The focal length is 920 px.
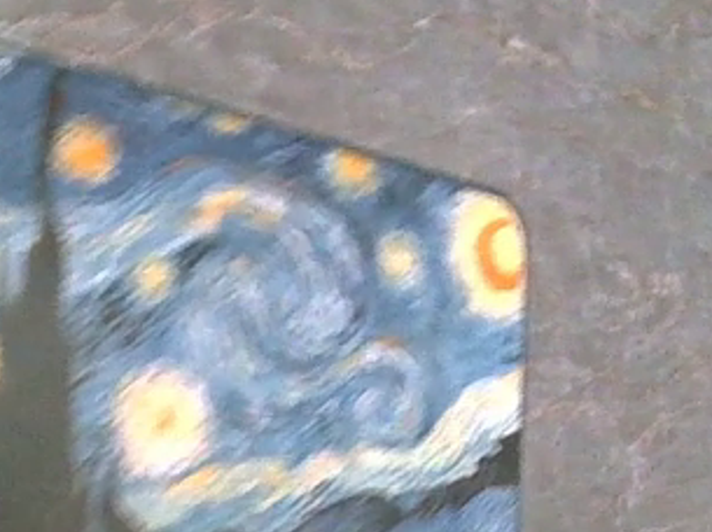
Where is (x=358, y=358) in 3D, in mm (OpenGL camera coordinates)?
(0, -22, -216)

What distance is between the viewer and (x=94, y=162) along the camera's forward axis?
0.176m

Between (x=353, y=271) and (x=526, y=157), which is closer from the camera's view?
(x=353, y=271)

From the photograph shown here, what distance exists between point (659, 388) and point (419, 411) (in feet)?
0.809

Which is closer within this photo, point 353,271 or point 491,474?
point 353,271

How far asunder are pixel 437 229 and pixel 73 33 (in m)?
0.118

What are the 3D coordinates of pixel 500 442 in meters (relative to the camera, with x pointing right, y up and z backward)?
(0.038, -0.047, -0.246)

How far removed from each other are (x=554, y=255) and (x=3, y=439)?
0.928ft

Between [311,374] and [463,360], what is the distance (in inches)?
1.97

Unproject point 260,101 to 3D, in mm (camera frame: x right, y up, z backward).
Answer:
(-32, 53, -303)

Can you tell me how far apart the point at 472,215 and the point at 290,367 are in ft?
0.240

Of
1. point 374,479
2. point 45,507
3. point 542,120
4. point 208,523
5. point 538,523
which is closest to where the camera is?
point 45,507

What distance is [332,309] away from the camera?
0.212m

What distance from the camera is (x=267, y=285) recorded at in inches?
7.88

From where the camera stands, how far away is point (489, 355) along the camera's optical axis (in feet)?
0.809

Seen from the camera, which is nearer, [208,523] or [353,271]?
[208,523]

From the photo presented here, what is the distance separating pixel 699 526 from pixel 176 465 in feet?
1.130

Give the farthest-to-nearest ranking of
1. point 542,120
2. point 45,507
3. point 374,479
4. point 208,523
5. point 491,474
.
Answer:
point 542,120
point 491,474
point 374,479
point 208,523
point 45,507

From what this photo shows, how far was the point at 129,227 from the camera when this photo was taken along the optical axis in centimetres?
18.0

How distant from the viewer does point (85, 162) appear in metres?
0.175

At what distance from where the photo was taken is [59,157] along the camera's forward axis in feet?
0.563

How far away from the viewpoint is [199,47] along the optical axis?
0.952 feet

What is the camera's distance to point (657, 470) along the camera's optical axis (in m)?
0.430
